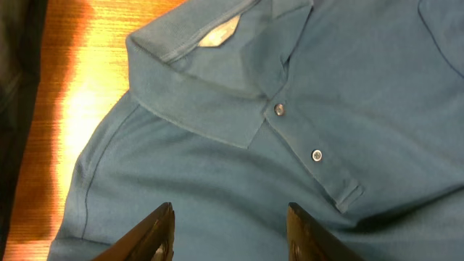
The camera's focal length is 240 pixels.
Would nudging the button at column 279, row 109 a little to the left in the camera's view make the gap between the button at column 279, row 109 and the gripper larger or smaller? Smaller.
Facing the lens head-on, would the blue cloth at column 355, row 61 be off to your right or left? Left.
